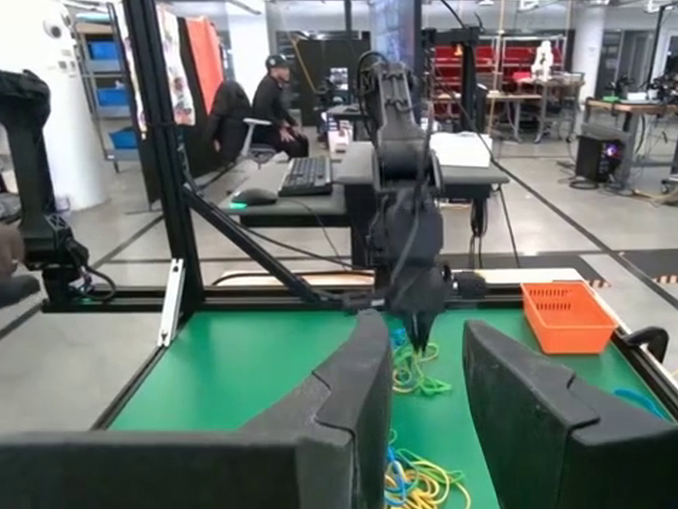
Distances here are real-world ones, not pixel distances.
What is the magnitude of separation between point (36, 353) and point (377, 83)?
2.411 m

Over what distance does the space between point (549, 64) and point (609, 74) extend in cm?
70.3

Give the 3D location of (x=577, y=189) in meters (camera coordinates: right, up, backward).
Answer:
(2.343, 0.636, -4.324)

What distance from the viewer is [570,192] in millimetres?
4280

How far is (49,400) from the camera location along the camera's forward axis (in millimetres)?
2055

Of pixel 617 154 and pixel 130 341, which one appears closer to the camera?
pixel 130 341

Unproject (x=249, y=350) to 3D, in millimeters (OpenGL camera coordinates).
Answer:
(-138, -150, -742)

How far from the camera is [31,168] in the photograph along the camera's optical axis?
0.753 meters

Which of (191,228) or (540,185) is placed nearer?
(191,228)

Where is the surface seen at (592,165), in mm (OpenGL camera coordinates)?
(2549, 897, -4421)

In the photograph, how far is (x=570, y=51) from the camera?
4.735 meters

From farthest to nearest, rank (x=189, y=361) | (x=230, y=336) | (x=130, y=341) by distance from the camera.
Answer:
(x=130, y=341) → (x=230, y=336) → (x=189, y=361)

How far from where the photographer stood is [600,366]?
25.31 inches

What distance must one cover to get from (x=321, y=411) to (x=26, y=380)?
259.6 centimetres

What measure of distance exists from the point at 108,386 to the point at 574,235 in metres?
3.057

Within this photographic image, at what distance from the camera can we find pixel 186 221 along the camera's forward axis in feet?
2.663

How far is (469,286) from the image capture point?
0.580 meters

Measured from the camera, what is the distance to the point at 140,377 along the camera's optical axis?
69.0 cm

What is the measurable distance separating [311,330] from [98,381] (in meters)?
1.749

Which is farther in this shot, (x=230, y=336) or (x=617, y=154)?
(x=617, y=154)

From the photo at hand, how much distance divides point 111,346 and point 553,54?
15.862ft

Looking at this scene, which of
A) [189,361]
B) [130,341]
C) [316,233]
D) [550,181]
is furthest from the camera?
[550,181]

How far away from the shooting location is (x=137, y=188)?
480.6 cm
